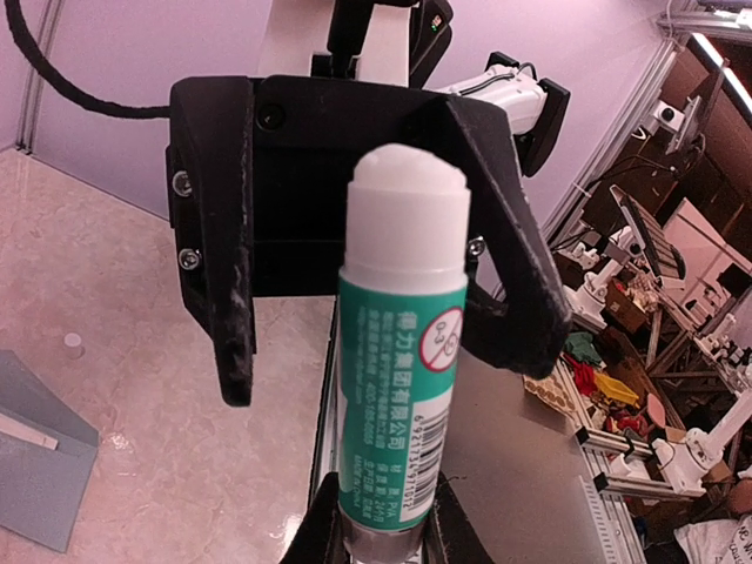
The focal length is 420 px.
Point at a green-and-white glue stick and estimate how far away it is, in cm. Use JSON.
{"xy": [405, 388], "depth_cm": 5.9}
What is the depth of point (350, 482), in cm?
6.8
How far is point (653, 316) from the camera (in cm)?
302.9
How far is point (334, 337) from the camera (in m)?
0.62
